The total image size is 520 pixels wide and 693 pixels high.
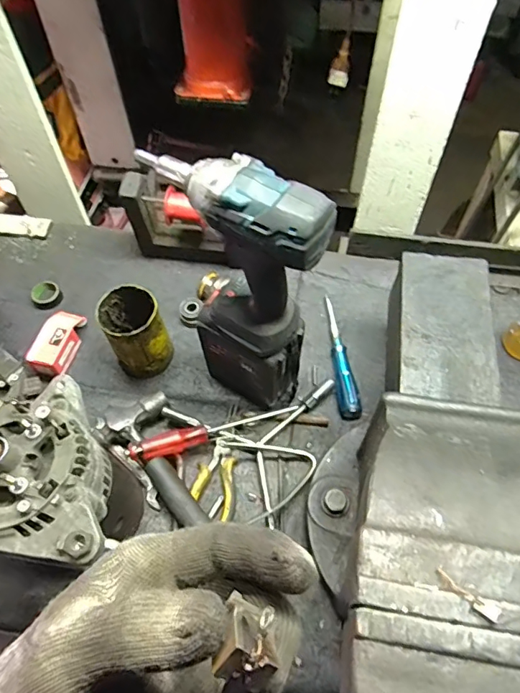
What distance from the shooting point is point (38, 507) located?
38.2 centimetres

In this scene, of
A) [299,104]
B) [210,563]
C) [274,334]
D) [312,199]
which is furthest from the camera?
[299,104]

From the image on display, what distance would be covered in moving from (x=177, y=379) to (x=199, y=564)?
0.466m

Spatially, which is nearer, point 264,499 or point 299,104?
point 264,499

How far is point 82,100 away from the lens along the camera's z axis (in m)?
1.109

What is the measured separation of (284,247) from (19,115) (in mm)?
679

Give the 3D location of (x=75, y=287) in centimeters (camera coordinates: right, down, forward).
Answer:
(-29.6, -9.5, 77.7)

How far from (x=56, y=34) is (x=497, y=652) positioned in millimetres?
1211

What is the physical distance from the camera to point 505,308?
726 mm

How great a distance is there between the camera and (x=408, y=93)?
0.664 meters

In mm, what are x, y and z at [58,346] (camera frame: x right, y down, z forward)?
(-275, 0, 661)

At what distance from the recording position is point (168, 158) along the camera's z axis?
0.427 m

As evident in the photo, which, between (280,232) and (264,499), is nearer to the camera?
(280,232)

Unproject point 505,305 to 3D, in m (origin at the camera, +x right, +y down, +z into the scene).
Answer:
(0.371, -0.062, 0.731)

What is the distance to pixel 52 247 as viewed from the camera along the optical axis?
2.636 ft

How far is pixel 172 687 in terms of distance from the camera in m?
0.220

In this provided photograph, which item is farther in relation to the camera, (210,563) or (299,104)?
(299,104)

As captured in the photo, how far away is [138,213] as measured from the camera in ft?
2.278

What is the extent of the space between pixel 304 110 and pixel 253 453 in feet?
6.811

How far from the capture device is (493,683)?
0.263 m

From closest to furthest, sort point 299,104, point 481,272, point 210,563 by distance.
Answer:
point 210,563 → point 481,272 → point 299,104

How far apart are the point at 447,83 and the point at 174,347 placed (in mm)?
515

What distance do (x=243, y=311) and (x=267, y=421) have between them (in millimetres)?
180
